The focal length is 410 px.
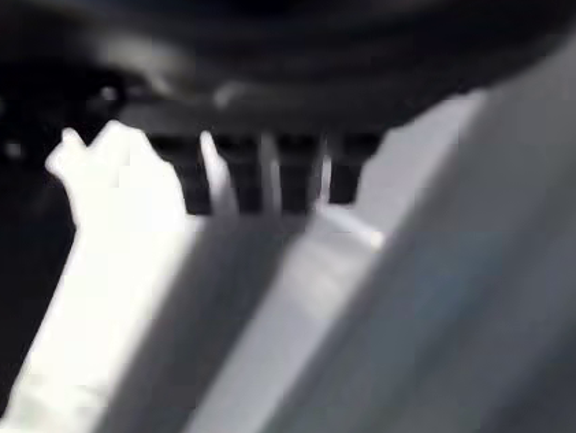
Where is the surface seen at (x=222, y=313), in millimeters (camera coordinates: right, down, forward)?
(-37, 54, 231)

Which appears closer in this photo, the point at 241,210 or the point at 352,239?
the point at 241,210

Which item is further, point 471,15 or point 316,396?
point 316,396

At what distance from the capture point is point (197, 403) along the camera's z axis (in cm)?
23.6

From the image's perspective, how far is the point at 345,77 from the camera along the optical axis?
6.1 cm

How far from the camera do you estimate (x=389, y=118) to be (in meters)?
0.072

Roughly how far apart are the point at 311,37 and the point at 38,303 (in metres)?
0.062

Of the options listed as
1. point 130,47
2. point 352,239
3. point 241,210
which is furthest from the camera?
point 352,239

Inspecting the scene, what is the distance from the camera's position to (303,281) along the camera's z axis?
0.748ft

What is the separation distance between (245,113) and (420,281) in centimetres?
18.5

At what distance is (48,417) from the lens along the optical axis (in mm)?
238

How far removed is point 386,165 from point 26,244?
0.187m

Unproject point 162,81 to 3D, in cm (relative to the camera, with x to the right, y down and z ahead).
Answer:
(-1.8, -1.9, 5.9)

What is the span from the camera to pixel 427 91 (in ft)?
0.211

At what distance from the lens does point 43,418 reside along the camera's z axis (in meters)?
0.239

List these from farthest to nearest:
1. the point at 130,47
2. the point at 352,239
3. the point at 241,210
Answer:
the point at 352,239
the point at 241,210
the point at 130,47

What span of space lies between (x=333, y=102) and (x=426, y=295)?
0.186m

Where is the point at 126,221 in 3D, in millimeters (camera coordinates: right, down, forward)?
(-87, 3, 221)

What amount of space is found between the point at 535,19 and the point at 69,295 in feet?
0.802

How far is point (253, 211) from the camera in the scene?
13.6 centimetres

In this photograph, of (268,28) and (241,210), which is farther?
(241,210)

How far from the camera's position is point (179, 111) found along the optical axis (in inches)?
2.73

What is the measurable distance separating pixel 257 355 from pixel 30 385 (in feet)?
0.444
